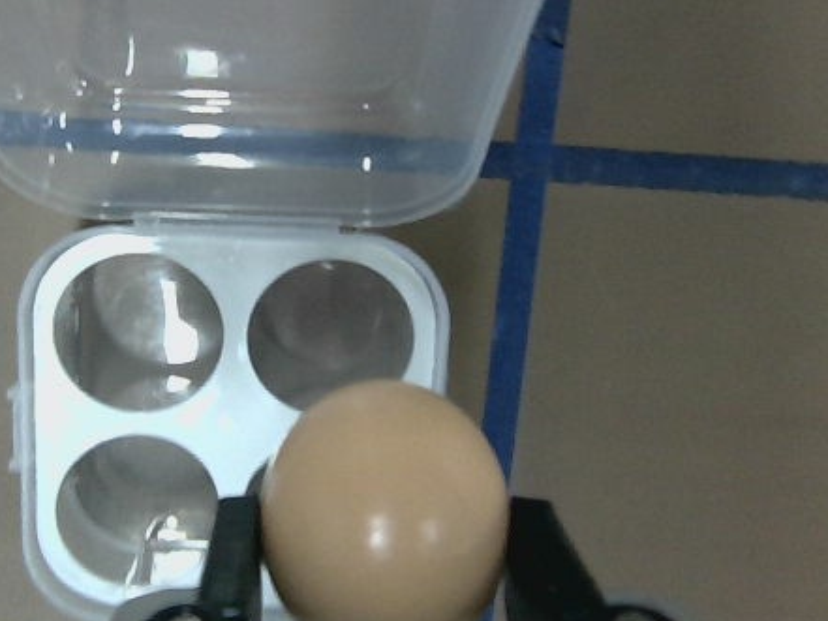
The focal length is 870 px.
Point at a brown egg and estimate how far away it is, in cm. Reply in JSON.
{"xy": [387, 507], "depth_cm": 13.5}
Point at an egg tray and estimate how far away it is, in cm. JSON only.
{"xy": [177, 344], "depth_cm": 21.8}
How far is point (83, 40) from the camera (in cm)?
21.8
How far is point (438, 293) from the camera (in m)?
0.20
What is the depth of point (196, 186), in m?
0.21
